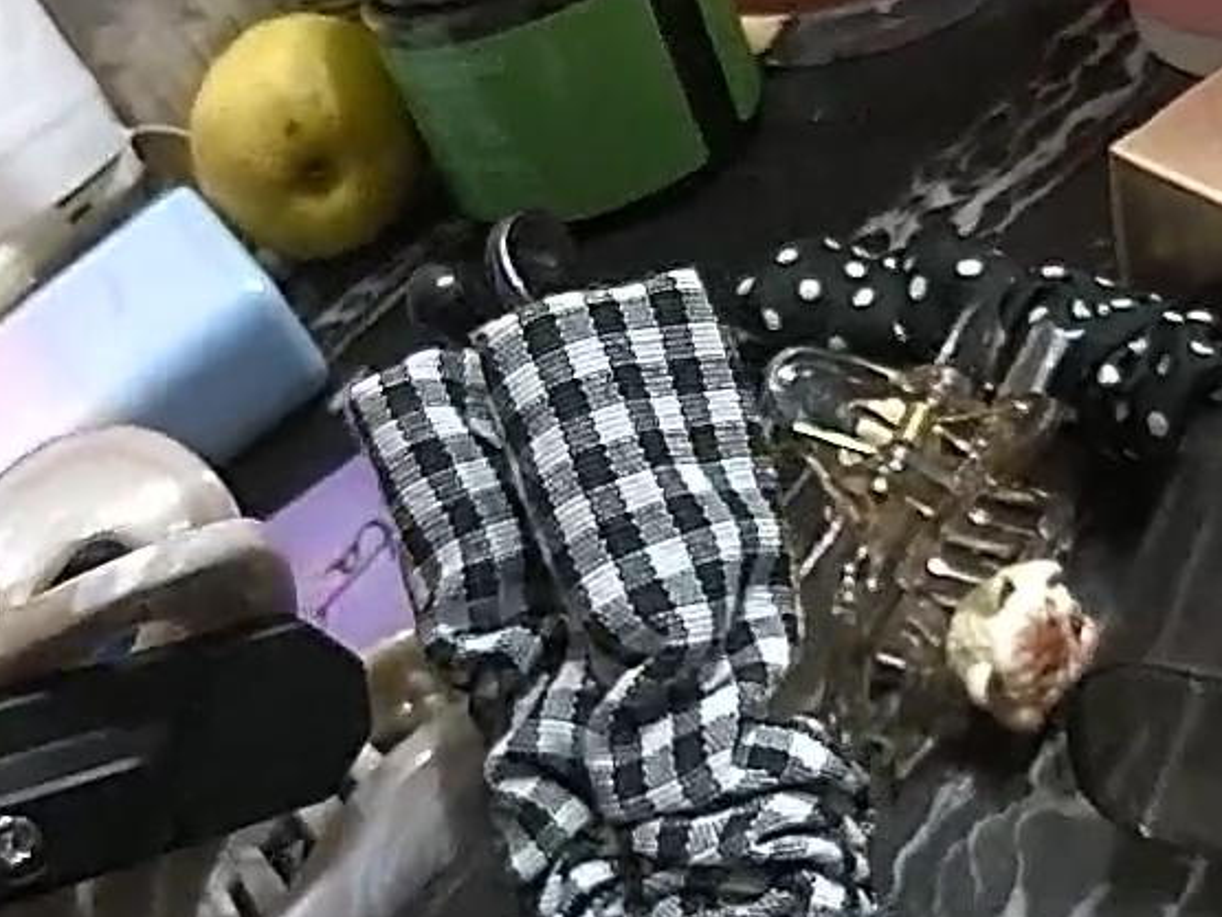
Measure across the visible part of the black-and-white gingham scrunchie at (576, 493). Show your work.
True span ≈ 3.0 cm
Edge pixels: (506, 841), (840, 752)
Apparent span = √((840 − 506)² + (841 − 752)²) = 346 px
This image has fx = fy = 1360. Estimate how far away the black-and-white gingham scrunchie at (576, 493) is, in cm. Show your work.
Depth = focal length × true span ÷ apparent span = 1360 × 3.0 ÷ 346 = 11.8 cm
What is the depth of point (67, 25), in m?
0.303
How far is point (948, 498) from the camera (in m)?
0.161
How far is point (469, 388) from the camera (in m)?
0.115
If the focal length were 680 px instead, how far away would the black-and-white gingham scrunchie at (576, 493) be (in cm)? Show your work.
Depth = focal length × true span ÷ apparent span = 680 × 3.0 ÷ 346 = 5.9 cm
